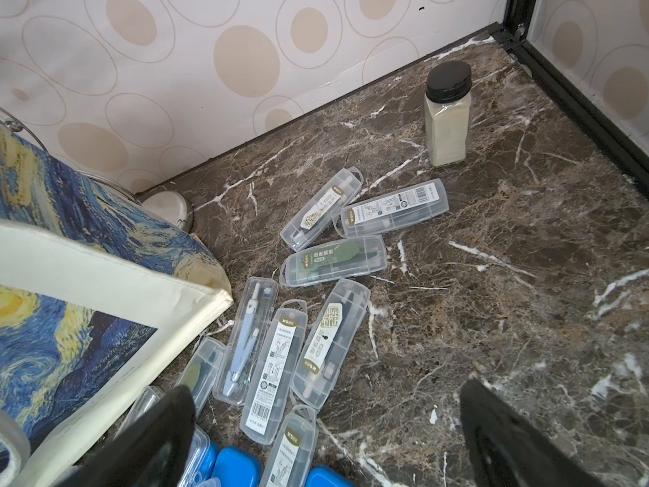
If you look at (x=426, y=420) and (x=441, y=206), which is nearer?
(x=426, y=420)

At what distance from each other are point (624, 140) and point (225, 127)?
23.51 inches

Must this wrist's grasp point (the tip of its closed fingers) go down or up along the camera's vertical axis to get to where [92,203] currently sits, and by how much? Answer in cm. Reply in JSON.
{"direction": "up", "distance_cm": 8.3}

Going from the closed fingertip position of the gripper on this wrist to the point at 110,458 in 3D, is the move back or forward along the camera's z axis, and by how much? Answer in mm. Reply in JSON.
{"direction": "back", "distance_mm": 31}

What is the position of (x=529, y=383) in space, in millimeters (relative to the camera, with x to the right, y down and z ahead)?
(178, 114, 236)

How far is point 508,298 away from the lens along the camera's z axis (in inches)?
10.51

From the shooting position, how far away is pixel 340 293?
1.025 ft

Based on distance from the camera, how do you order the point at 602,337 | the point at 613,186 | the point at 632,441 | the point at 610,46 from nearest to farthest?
the point at 632,441, the point at 602,337, the point at 613,186, the point at 610,46

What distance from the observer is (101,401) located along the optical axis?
32.2cm

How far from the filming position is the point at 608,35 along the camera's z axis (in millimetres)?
324

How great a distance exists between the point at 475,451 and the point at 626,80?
0.46 m

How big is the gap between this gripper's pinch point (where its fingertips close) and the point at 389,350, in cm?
21.0

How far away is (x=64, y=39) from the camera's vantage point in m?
0.38

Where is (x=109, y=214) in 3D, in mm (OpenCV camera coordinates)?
(-201, -26, 255)

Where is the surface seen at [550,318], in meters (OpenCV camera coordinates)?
(0.207, 0.064, 0.249)

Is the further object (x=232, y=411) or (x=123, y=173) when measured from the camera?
(x=123, y=173)

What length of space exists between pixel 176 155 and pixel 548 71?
654 millimetres

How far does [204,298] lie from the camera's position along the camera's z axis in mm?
349

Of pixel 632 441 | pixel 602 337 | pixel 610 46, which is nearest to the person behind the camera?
pixel 632 441

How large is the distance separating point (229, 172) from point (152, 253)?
0.24 m

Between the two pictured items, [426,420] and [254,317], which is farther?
[254,317]

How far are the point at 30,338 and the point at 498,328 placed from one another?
423 mm

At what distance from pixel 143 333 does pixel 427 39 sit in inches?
22.90

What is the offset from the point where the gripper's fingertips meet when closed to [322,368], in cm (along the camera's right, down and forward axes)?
(-0.3, 7.2, 19.1)

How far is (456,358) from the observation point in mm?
262

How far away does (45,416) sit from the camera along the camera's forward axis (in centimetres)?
27.7

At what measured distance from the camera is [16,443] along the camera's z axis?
234 mm
